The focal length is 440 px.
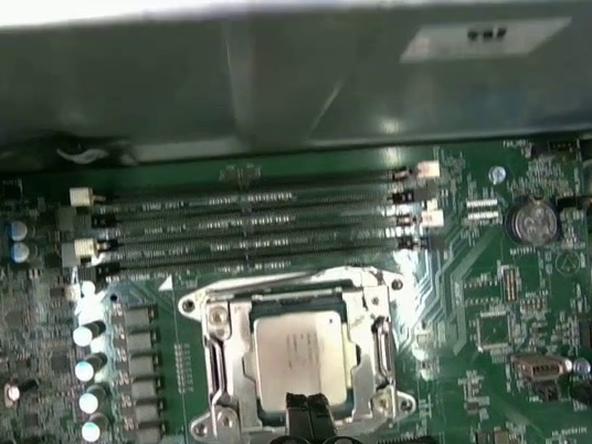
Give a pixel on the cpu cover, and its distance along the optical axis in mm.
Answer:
[217,345], 187 mm

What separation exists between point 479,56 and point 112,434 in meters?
0.199

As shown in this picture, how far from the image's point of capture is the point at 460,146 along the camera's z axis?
0.206 meters

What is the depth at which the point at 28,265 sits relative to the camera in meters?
0.184

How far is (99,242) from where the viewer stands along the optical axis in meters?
0.175

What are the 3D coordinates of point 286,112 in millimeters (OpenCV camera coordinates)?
(-3, -34, 137)

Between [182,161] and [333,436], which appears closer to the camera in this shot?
[333,436]

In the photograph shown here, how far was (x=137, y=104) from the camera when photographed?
0.121 metres

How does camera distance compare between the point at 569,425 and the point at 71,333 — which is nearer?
the point at 71,333

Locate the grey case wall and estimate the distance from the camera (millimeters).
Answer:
(260, 78), 106 millimeters

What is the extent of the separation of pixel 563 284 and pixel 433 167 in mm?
91

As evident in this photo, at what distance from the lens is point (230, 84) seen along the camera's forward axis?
0.355ft

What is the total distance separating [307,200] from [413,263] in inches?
2.25

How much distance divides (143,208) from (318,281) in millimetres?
83

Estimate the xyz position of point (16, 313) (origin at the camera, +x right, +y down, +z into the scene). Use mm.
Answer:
(-121, 39, 182)

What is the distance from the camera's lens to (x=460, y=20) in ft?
0.272

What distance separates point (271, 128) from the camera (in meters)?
0.156

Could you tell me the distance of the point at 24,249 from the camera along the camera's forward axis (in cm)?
17.6
